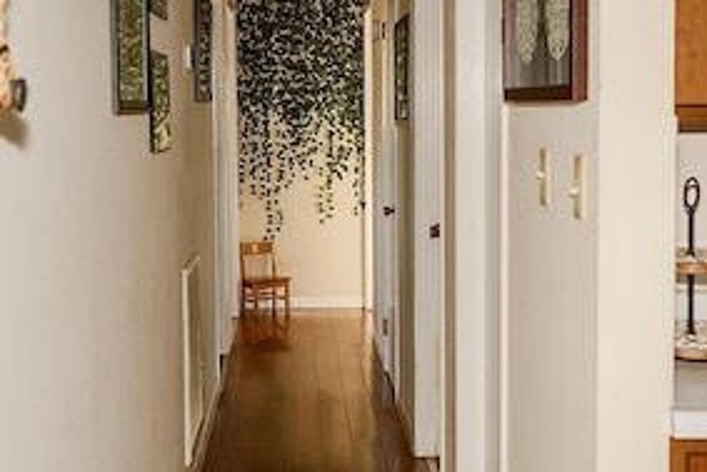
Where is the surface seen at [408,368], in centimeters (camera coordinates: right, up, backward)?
(24, -60, -470)

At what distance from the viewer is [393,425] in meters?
4.67

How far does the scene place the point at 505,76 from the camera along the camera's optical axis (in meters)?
2.43

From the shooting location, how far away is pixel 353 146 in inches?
279

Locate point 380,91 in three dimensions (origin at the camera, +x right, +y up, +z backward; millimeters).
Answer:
(155, 844, -5885)

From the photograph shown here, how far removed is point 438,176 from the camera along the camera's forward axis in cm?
400

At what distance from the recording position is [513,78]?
2343mm

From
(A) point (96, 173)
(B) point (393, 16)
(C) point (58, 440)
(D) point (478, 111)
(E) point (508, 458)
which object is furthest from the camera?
(B) point (393, 16)

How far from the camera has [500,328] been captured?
2675 millimetres

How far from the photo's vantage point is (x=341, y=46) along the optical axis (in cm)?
694

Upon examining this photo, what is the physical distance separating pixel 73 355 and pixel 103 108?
574mm

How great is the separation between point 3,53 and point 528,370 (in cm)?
151

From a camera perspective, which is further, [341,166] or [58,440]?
[341,166]

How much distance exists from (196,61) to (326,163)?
3111mm

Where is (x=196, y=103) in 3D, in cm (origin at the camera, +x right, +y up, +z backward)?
(-65, 55, -414)

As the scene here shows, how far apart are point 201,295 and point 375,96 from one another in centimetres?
247

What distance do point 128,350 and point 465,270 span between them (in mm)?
1149

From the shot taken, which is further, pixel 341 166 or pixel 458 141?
pixel 341 166

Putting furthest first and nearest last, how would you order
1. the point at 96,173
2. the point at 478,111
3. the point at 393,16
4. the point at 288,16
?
1. the point at 288,16
2. the point at 393,16
3. the point at 478,111
4. the point at 96,173

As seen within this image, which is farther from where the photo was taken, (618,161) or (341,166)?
(341,166)

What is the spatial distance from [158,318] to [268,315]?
4.12 meters

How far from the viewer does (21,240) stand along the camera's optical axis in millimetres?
1527

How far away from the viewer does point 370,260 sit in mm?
7059
